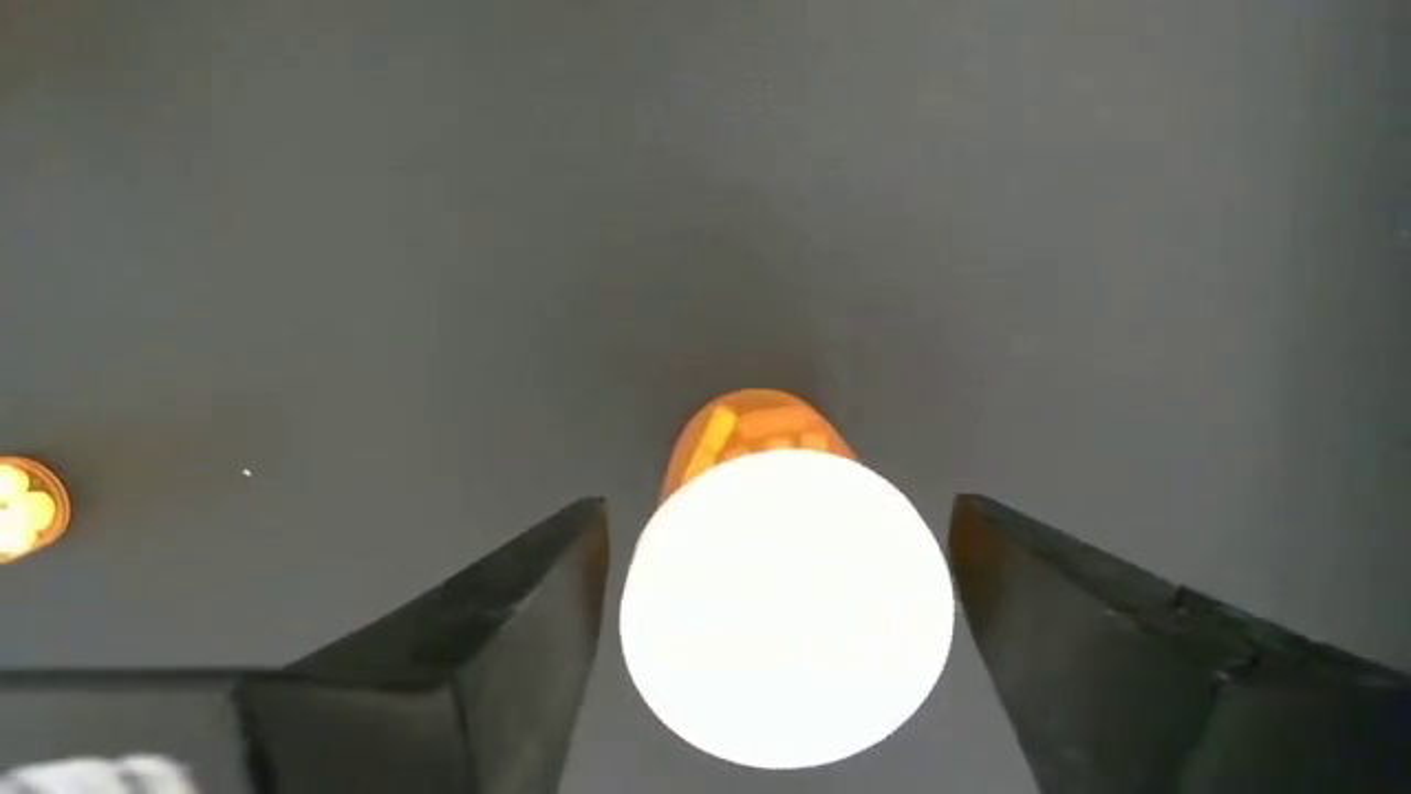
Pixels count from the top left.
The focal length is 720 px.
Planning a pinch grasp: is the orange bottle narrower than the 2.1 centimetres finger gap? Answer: no
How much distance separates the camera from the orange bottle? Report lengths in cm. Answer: about 9.5 centimetres
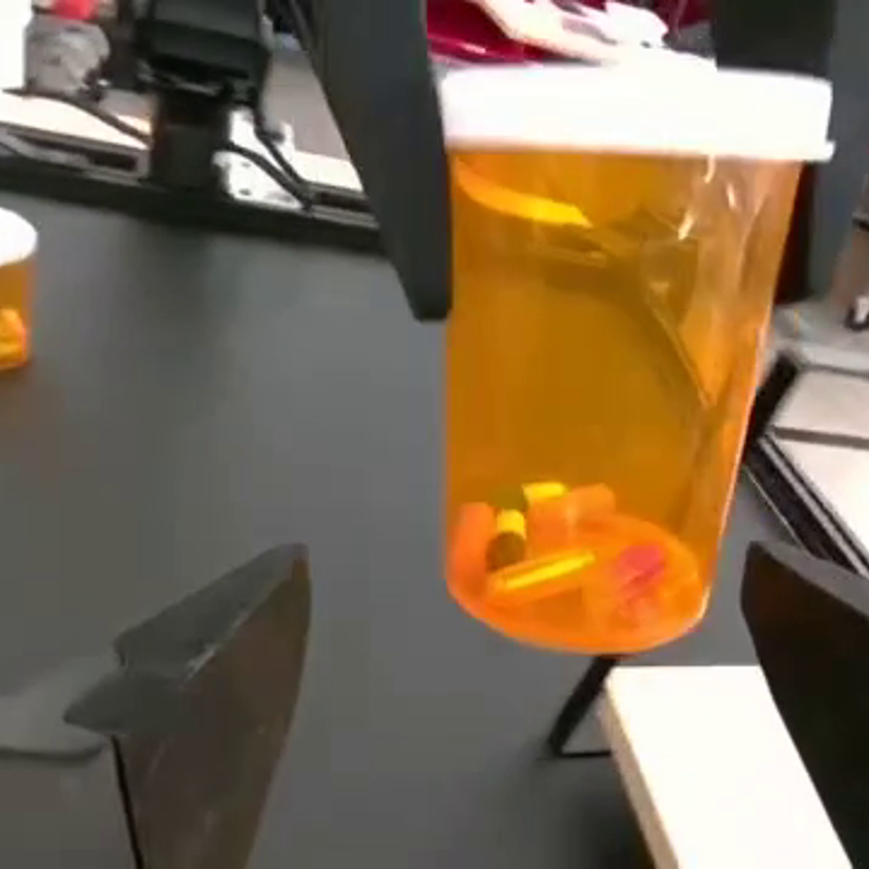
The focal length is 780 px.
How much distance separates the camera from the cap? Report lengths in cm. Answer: about 7.2 centimetres
